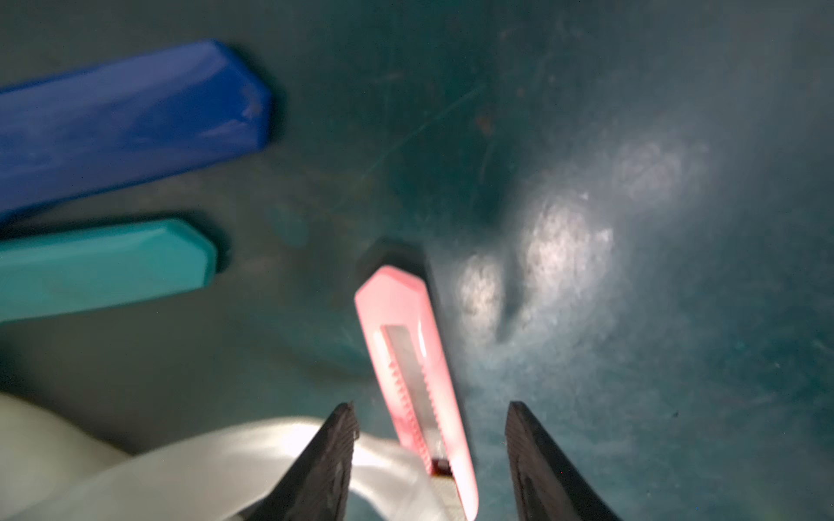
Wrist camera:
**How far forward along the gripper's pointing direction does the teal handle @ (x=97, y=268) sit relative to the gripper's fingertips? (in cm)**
2.5 cm

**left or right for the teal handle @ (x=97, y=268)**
left

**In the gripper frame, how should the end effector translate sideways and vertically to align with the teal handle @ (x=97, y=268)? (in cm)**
left 11.6 cm, then up 4.0 cm

